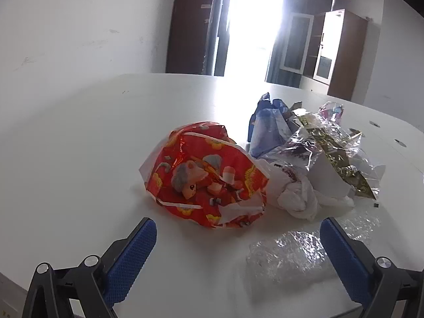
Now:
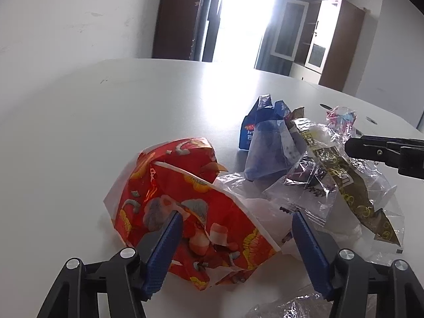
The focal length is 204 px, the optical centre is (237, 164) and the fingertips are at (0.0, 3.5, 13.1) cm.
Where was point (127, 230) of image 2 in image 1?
[158, 187]
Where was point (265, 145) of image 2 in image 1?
[264, 127]
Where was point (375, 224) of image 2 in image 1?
[354, 182]
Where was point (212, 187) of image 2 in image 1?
[225, 144]
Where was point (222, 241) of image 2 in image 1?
[231, 180]
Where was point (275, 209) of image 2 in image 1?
[270, 163]
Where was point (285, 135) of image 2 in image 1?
[280, 120]
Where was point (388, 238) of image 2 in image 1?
[365, 193]
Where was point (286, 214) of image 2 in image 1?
[279, 168]
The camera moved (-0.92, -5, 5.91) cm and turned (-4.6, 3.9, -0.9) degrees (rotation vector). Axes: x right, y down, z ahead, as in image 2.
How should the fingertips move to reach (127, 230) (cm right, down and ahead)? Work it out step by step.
Match in image 1: (158, 187)
Lens distortion: too large to triangulate
Depth ≈ 14.4 cm
Right of the camera ≈ -9.1 cm
Down from the camera ≈ 5.5 cm
Offset = (right, down, depth) - fingertips = (-9.1, 5.5, 14.4) - (0.0, 3.5, 13.1) = (-9.1, 2.0, 1.3) cm
Between the fingers? no
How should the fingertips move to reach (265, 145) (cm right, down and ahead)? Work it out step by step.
Match in image 1: (264, 127)
Lens distortion: small
Corrected for the turn = (264, 127) rotated by (4.6, -3.9, 0.9) degrees = (251, 110)
Disparity in y = 110 - 145 = -35 px
Pixels from centre = 110 - 164 = -54 px
Depth = (focal length × move down - pixels from centre × move ahead) / disparity = (204 × (-5) - (-54) × 5.91) / (-35) = (-1020 - (-319.14)) / (-35) = -700.86 / (-35) = 20.0 cm
Right of the camera = (x - centre x) × depth / focal length = (265 - 237) × 20.0 / 204 = 2.7 cm
Down from the camera = (y - centre y) × depth / focal length = (145 - 164) × 20.0 / 204 = -1.9 cm
Offset = (right, down, depth) - fingertips = (2.7, -1.9, 20.0) - (0.0, 3.5, 13.1) = (2.7, -5.4, 6.9) cm
Between the fingers? no
